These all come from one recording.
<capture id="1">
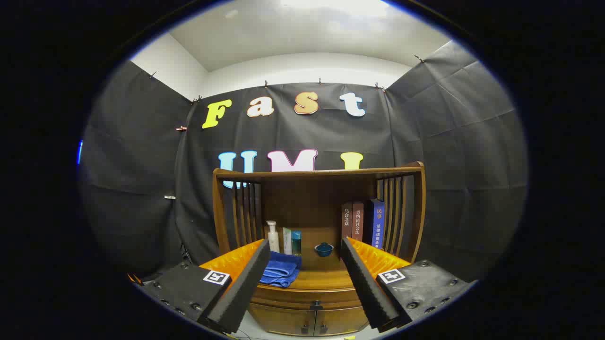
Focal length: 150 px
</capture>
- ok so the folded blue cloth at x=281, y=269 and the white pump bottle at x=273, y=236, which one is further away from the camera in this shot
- the white pump bottle
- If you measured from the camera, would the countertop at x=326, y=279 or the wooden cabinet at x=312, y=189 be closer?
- the countertop
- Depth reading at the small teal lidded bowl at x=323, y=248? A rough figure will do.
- 55 centimeters
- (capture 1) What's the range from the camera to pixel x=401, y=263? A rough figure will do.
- 8 centimeters
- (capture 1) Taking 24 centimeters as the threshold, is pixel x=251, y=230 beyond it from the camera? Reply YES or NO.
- YES
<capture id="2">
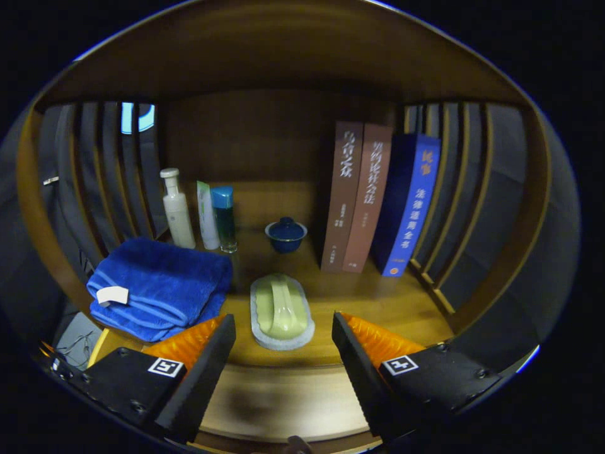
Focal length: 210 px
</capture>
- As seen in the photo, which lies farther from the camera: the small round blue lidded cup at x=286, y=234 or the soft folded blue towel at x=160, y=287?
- the small round blue lidded cup
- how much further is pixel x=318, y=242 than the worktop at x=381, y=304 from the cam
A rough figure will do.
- 15 centimeters
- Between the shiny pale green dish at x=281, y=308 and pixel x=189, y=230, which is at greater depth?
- pixel x=189, y=230
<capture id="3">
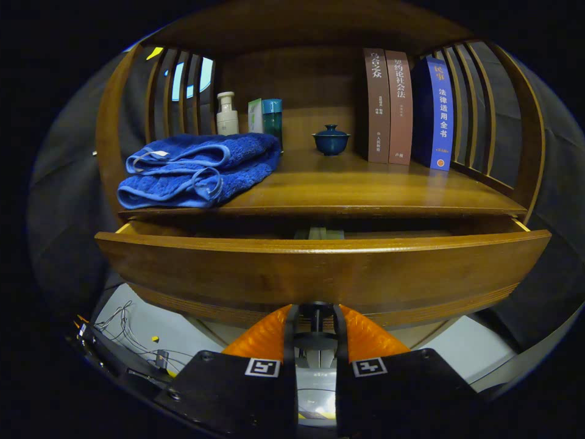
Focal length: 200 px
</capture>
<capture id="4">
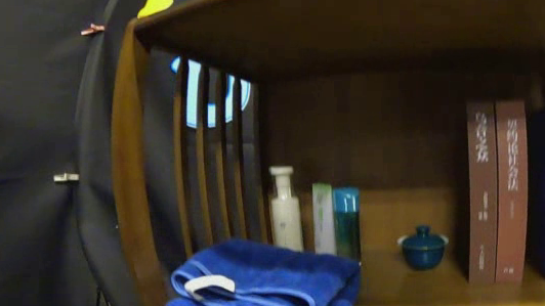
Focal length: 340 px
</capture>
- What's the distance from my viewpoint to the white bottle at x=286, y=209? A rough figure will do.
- 50 centimeters
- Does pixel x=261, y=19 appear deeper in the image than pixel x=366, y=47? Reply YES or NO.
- NO
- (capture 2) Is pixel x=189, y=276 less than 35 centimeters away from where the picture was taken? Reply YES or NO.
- YES
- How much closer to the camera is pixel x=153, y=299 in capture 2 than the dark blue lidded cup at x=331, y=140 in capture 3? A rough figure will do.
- 15 centimeters
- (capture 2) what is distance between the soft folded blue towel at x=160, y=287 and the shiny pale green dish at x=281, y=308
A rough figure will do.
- 15 centimeters
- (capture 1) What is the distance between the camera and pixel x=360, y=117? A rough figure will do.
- 119 centimeters
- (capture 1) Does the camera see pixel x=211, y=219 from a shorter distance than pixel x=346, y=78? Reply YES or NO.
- YES
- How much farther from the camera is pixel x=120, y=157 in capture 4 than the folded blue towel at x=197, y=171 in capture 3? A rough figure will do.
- 15 centimeters
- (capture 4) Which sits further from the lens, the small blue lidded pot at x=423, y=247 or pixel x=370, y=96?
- pixel x=370, y=96
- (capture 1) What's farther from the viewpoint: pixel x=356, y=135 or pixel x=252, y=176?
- pixel x=356, y=135
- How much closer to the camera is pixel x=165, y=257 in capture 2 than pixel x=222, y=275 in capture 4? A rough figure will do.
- 9 centimeters
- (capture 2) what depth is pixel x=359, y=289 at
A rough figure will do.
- 30 centimeters
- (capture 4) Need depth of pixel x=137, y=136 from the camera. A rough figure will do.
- 34 centimeters
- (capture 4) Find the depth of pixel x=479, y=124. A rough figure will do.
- 35 centimeters
